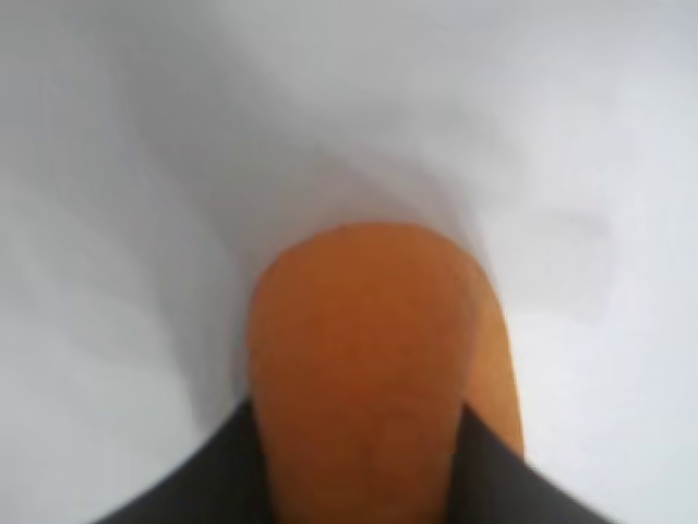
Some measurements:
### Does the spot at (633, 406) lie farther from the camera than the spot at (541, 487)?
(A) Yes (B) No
A

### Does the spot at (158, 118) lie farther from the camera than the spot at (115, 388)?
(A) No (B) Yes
A

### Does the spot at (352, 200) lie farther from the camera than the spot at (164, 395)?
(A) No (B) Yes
A

